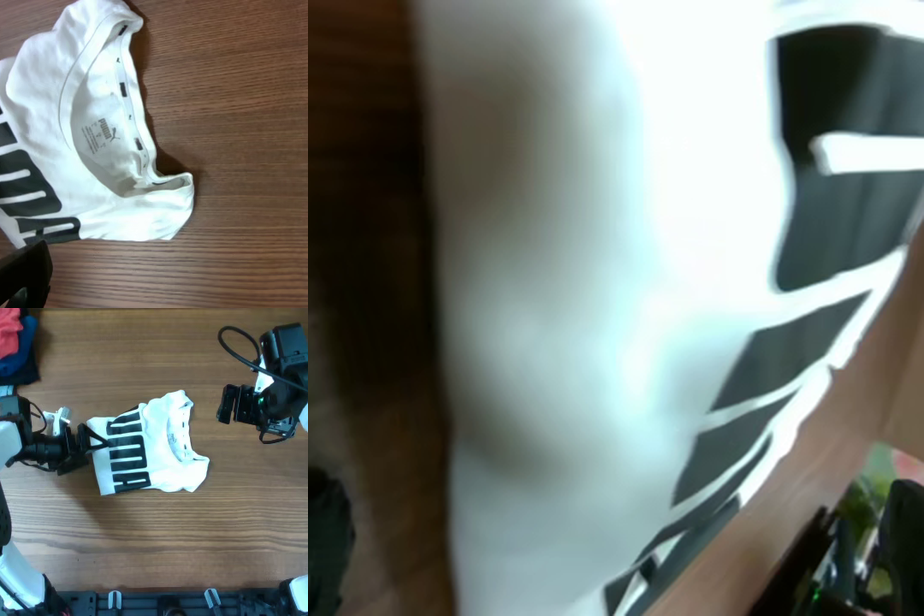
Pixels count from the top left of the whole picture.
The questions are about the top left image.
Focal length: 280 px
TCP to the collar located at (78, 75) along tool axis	18.9 cm.
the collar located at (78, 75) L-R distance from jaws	Left 10.4 cm.
